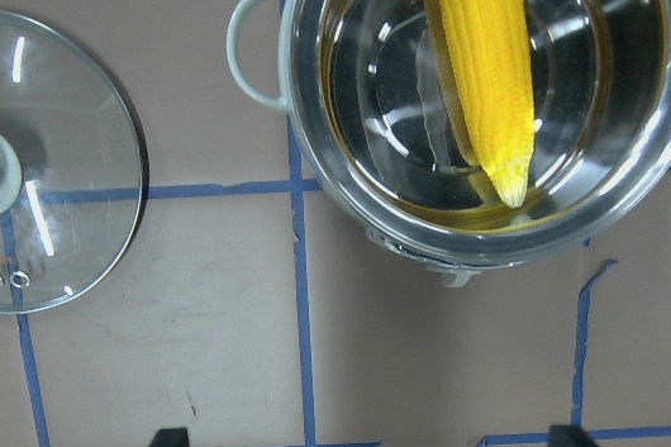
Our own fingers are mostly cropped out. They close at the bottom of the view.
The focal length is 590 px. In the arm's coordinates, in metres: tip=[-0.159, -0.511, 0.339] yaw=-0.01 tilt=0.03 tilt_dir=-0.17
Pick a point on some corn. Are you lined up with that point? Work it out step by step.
Corn: at (481, 32)
Going straight down, the gripper lands at: (333, 259)
Offset right in the picture ≈ 0.093 m
Offset up in the picture ≈ 0.156 m
Picture right, in the arm's axes = (cos(yaw), sin(yaw)) = (cos(-0.01), sin(-0.01)) = (1.000, -0.010)
Picture up, in the arm's axes = (-sin(yaw), cos(yaw)) = (0.010, 1.000)
Move = offset right × picture right + offset up × picture up = 0.093 × (1.000, -0.010) + 0.156 × (0.010, 1.000) = (0.095, 0.155) m
Target = tip + move = (-0.159, -0.511) + (0.095, 0.155) = (-0.064, -0.356) m
Distance to move = √(0.095² + 0.155²) = 0.182 m
Lined up (within 0.02 m)? 0.182 ≥ 0.02, so no
